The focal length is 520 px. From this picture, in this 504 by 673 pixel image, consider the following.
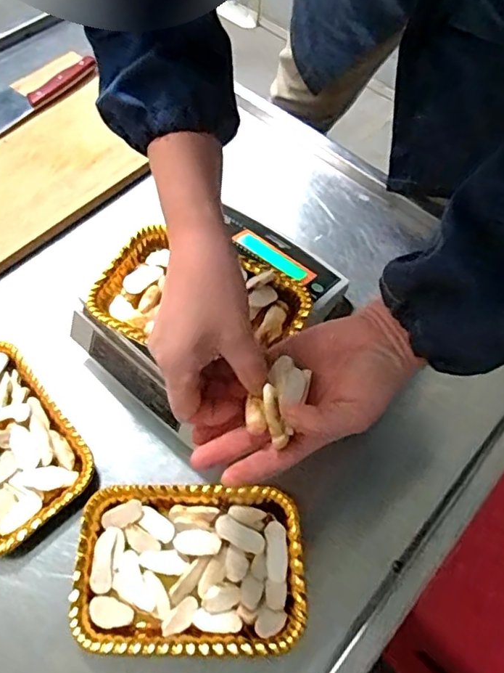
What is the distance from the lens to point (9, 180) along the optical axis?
2.085ft

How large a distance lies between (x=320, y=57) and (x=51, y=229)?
40.5cm

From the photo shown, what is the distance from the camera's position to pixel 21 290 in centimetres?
62.3

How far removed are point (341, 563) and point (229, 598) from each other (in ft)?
1.151

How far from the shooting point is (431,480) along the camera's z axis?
31.23 inches

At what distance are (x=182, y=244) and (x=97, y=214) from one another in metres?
0.383

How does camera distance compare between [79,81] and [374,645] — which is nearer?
[374,645]

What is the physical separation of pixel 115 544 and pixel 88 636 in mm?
66

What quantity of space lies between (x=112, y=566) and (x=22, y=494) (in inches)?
4.13

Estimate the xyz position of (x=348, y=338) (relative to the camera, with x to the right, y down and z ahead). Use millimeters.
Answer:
(67, -1, 373)

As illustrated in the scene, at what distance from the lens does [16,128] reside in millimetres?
674

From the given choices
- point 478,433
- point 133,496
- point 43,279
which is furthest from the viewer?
point 478,433

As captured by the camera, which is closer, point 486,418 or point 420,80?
point 420,80

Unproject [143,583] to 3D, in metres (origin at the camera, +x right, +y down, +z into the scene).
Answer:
(-0.092, 0.200, 0.456)

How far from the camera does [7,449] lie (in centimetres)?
50.3

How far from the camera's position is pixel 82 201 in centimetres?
62.7

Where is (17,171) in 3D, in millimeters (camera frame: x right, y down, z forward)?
(-314, -220, 644)

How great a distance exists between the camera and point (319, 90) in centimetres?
67.2

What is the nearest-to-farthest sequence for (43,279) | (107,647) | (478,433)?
(107,647), (43,279), (478,433)

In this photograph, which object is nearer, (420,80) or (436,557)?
(436,557)

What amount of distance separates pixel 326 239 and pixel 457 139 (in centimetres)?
18.0

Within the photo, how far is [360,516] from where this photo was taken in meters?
0.798

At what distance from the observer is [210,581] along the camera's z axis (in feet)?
1.538
